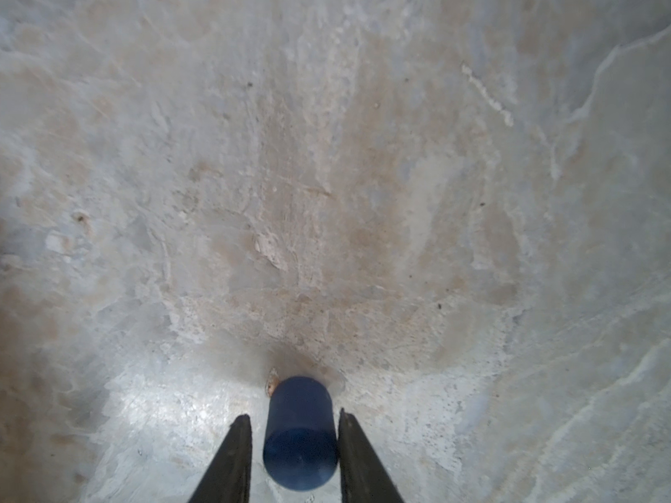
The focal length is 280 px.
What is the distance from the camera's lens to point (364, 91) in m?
0.10

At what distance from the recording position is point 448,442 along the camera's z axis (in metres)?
0.13

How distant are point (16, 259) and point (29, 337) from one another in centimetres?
2.7

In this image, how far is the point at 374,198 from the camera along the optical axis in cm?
10.8

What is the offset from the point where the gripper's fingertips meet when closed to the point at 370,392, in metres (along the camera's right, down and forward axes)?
(0.028, -0.002, 0.028)

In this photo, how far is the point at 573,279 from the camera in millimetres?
130

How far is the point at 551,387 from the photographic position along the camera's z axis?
0.445ft

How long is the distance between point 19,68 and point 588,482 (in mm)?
278

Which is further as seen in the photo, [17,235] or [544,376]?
[544,376]

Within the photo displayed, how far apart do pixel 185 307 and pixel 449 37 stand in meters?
0.13

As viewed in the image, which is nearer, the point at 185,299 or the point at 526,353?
the point at 185,299

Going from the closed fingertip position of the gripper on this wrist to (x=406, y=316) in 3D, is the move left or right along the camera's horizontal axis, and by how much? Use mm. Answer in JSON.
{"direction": "right", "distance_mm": 42}

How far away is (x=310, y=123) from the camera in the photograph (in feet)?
0.33

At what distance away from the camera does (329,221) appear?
4.13 inches

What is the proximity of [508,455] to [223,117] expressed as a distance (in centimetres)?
18.0

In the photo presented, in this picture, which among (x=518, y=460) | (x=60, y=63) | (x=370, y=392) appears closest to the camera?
(x=60, y=63)

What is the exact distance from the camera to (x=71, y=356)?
8.9cm

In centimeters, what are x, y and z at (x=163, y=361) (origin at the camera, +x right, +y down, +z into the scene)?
(-6.6, 3.9, 9.7)

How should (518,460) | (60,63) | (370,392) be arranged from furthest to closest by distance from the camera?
(518,460), (370,392), (60,63)

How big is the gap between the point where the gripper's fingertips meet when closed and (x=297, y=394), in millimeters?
12

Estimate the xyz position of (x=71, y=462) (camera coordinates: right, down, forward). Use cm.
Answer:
(-10.5, 7.8, 9.3)

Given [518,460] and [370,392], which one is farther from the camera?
[518,460]

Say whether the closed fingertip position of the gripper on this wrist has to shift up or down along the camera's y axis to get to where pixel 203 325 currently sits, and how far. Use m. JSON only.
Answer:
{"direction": "up", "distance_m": 0.031}

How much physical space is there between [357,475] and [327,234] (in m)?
0.07

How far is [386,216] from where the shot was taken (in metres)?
0.11

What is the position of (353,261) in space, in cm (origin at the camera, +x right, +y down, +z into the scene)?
(0.6, 0.4, 10.9)

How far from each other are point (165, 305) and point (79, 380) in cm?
4.3
